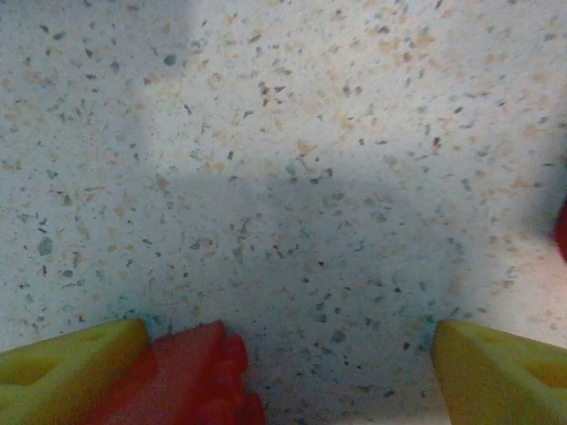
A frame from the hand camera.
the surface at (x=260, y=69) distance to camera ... 0.095 metres
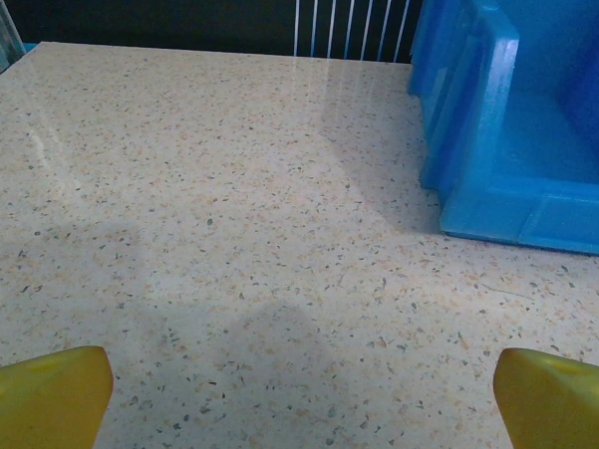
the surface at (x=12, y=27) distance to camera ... 0.409 metres
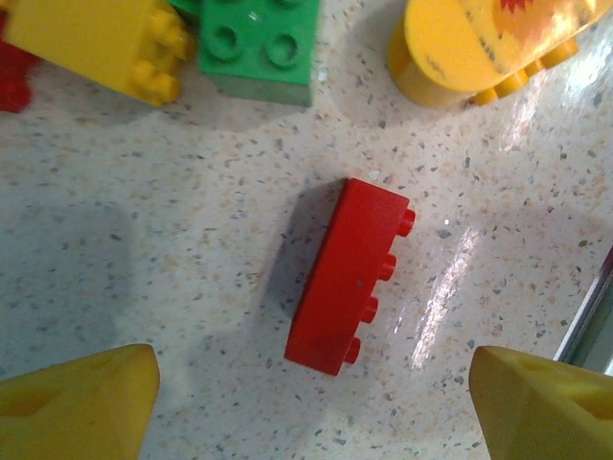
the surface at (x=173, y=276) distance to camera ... 0.153 metres
